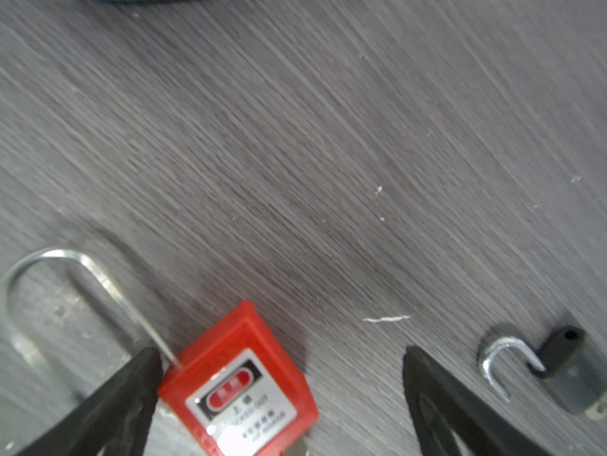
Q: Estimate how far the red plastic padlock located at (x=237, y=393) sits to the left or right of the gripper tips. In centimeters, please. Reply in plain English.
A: Taken left-right from the claw, the red plastic padlock located at (x=237, y=393) is located 1.4 centimeters left.
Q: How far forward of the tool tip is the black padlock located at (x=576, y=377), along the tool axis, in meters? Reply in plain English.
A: To be level with the black padlock located at (x=576, y=377), the gripper must still advance 0.017 meters.
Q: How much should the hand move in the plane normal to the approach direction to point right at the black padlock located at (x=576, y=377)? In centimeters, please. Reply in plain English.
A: To line the gripper up with the black padlock located at (x=576, y=377) in its own frame, it should move 14.9 centimeters right and 3.6 centimeters down.
